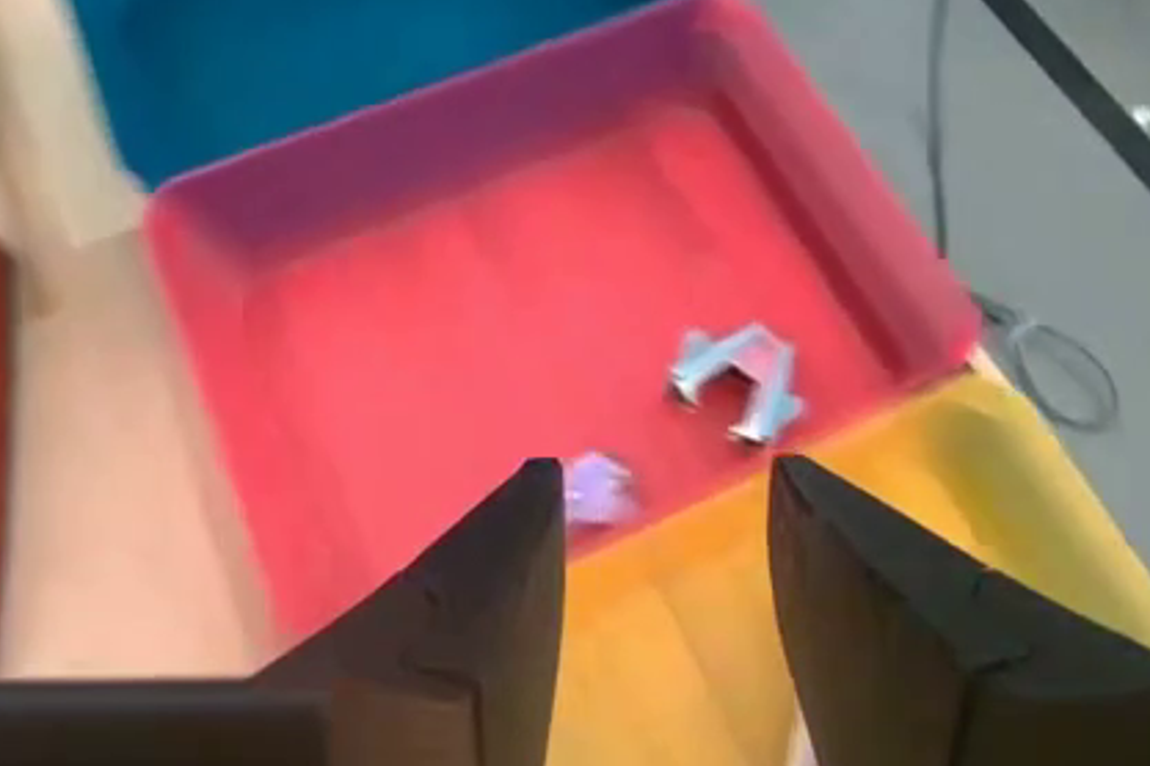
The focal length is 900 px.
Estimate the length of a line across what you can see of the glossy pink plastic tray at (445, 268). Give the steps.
Real size ≈ 25.7 cm
Opposite edges: (212, 425), (881, 182)
Size in the image = √((881 − 212)² + (425 − 182)²) = 712 px
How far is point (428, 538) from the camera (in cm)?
34.0
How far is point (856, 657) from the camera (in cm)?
8.0
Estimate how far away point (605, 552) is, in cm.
27.6
